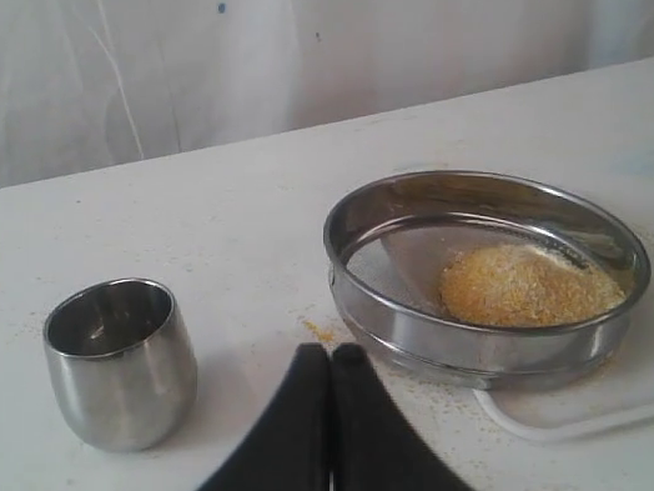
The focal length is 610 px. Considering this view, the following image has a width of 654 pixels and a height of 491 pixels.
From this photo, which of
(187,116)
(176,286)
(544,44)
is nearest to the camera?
(176,286)

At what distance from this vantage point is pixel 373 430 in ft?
0.280

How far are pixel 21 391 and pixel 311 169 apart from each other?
0.362 meters

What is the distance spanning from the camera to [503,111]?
2.533 ft

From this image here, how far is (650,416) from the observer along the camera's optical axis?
0.342 metres

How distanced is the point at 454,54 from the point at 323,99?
19.8cm

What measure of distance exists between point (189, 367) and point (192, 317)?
101mm

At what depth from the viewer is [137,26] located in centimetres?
70.6

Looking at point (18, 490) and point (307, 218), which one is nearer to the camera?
point (18, 490)

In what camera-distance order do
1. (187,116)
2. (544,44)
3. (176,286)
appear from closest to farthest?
(176,286), (187,116), (544,44)

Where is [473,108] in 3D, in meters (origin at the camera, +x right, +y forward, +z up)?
(0.189, 0.791, 0.177)

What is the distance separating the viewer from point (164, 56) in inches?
28.76

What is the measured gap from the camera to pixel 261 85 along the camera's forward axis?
0.780 meters

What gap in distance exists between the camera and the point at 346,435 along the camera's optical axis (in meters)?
0.086

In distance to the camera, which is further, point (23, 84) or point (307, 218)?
point (23, 84)

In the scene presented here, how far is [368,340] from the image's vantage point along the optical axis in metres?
0.395

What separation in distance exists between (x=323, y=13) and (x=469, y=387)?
0.547m

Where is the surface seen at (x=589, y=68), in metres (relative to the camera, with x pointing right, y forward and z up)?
(0.397, 0.932, 0.268)

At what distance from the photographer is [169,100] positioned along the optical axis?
75.8 centimetres

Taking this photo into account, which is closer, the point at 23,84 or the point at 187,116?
the point at 23,84

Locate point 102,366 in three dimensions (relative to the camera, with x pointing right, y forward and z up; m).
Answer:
(-0.110, 0.305, -0.059)

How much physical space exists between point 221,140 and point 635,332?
0.558 metres

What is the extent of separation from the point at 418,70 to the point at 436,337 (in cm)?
57.6
